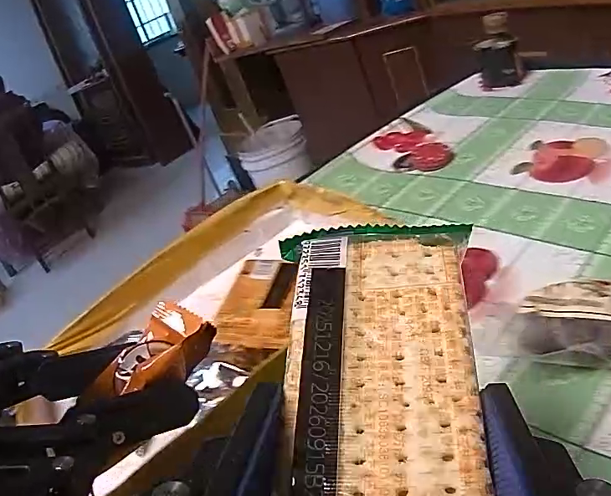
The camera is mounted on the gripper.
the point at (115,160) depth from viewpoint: 4375 mm
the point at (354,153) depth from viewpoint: 542 mm
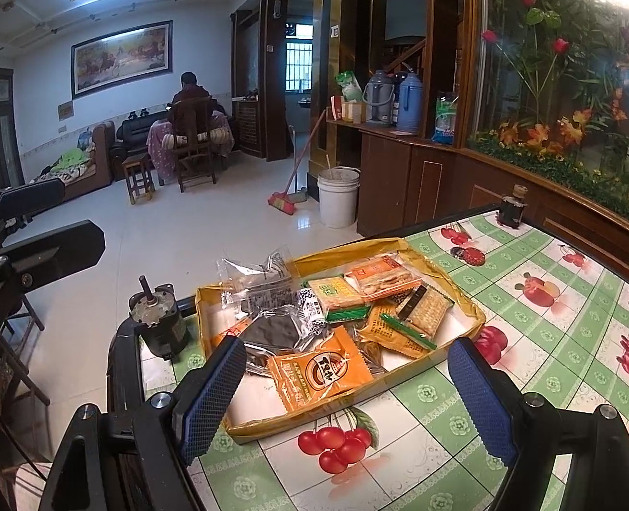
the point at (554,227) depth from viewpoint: 961 mm
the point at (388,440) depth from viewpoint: 216 mm
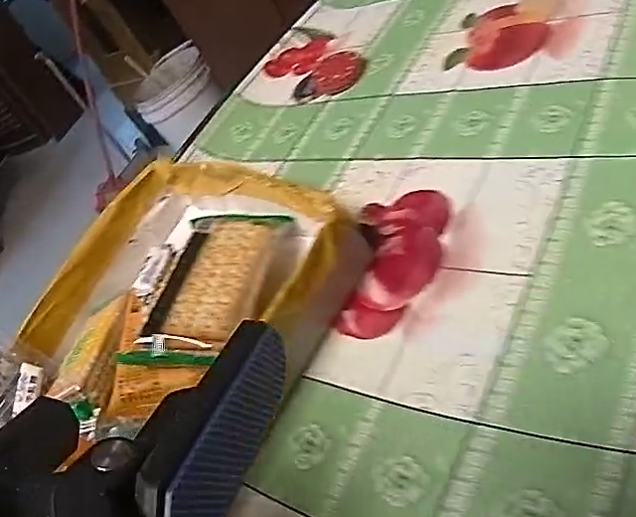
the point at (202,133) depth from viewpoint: 468 mm
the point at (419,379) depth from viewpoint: 245 mm
